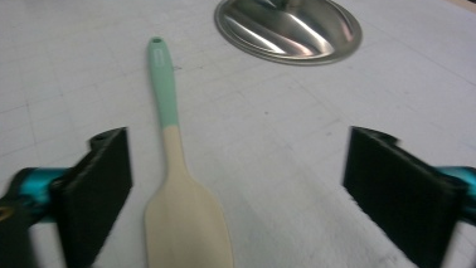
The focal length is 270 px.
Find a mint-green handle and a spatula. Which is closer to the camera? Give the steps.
Mint-green handle: pixel (161, 69), depth ~ 22.0 cm
Spatula: pixel (188, 235), depth ~ 13.9 cm
Depths: 13.9 < 22.0
Closer: spatula
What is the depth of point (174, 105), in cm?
19.8
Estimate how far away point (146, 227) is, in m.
0.142
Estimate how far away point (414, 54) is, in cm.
25.2
